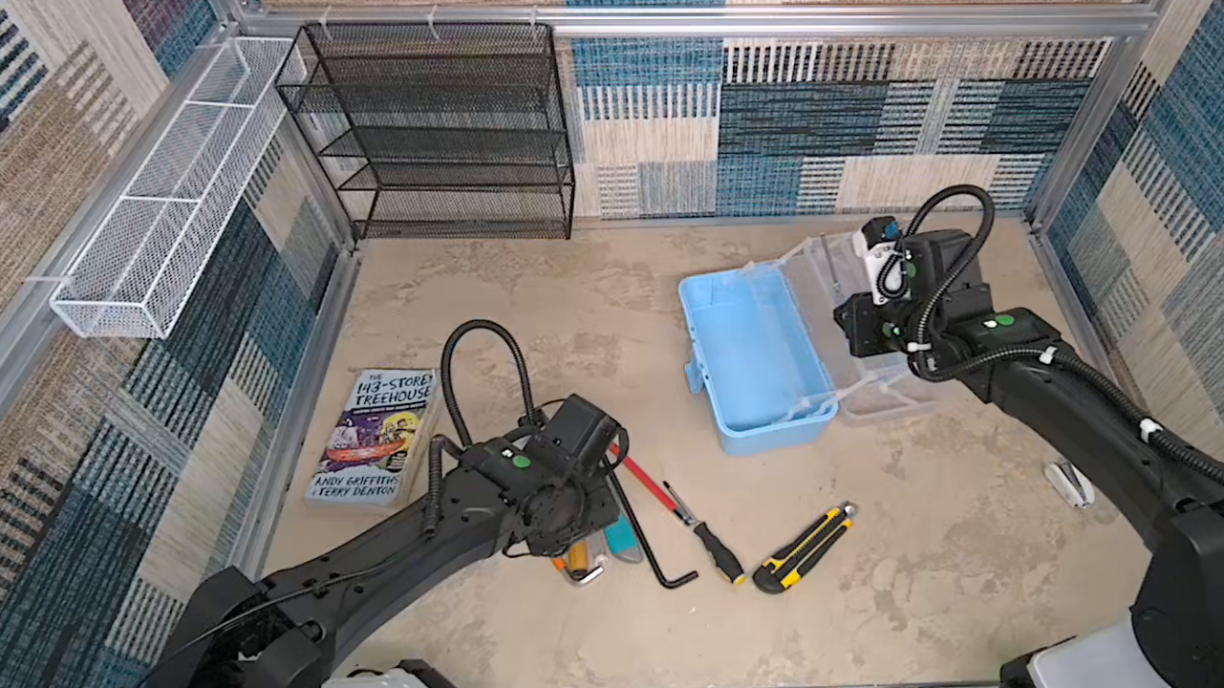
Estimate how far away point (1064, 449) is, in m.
0.554
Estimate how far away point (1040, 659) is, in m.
0.648
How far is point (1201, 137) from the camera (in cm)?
89.5
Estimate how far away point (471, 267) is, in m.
1.181
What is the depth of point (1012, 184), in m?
1.236
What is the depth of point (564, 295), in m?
1.152
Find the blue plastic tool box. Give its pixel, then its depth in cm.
(762, 379), 105.0 cm
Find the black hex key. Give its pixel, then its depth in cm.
(667, 581), 85.6 cm
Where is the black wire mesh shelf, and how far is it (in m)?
(475, 147), 1.162 m
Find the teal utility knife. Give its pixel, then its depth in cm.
(623, 541), 88.6 cm
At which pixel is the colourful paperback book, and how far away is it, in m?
(378, 433), 0.965 m
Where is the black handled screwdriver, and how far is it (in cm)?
(727, 563), 85.2 cm
